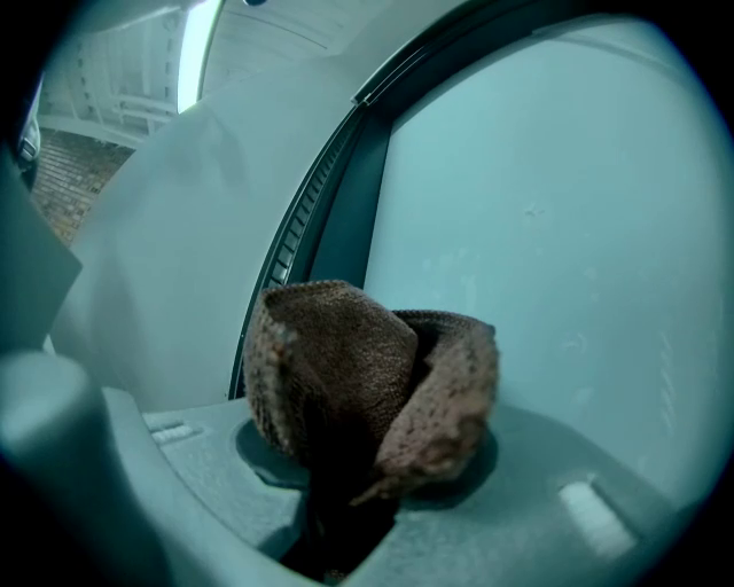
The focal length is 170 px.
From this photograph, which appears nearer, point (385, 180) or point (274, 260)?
point (274, 260)

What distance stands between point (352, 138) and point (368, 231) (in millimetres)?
171

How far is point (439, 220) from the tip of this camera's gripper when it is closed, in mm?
129

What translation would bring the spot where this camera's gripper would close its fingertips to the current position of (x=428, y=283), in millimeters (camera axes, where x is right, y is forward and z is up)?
(49, 10, 59)

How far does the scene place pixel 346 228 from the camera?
0.179 meters

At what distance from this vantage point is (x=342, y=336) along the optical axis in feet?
0.244

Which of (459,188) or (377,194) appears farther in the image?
(377,194)

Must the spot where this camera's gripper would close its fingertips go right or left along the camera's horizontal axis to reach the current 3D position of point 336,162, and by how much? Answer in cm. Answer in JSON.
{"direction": "left", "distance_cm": 3.2}

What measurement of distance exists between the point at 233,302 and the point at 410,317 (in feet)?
0.648

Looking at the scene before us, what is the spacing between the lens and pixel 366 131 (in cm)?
24.5

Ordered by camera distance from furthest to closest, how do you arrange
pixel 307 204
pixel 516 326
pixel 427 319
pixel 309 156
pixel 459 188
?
pixel 309 156 → pixel 307 204 → pixel 459 188 → pixel 427 319 → pixel 516 326

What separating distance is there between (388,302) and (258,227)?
20.0 cm

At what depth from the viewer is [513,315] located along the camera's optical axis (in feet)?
0.222

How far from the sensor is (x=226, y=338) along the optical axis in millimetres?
162

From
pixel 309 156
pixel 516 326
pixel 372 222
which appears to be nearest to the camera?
pixel 516 326

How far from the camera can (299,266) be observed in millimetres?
141

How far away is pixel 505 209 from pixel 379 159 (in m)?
0.240

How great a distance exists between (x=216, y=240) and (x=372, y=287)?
0.201 metres

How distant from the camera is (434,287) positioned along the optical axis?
0.365ft

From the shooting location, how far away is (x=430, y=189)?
0.146m

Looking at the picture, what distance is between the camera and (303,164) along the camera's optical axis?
25.9cm

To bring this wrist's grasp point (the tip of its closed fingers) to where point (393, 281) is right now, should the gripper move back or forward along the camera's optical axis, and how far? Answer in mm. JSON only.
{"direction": "forward", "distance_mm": 39}

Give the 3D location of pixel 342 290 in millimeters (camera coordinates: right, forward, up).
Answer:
(-11, 76, 1)

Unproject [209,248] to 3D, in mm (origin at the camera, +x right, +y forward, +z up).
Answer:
(-192, 164, 54)

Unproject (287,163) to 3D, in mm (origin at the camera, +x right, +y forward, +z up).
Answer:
(-137, 242, 222)

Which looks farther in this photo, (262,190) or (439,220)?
(262,190)

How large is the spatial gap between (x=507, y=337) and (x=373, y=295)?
11.4 centimetres
